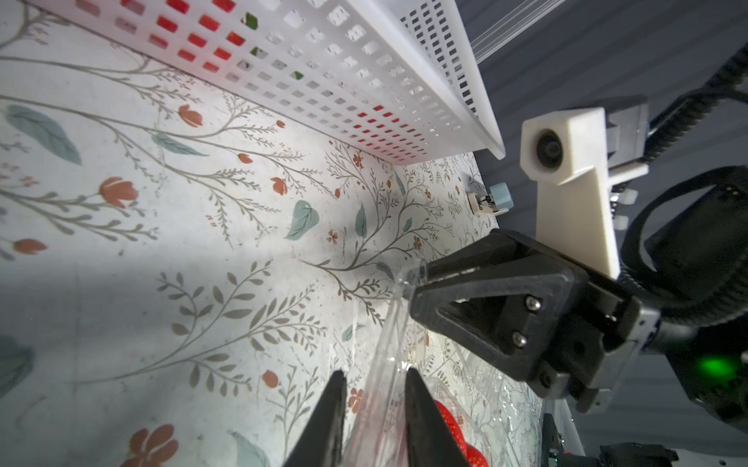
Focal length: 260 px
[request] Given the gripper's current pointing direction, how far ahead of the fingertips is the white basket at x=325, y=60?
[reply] 8.8 centimetres
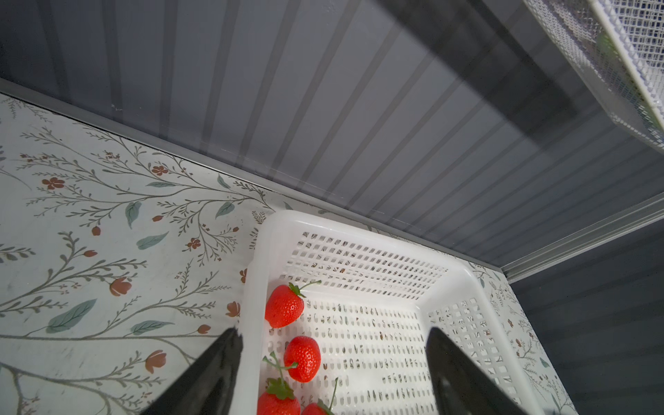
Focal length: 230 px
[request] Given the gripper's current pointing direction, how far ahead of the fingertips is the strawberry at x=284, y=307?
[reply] 11.8 centimetres
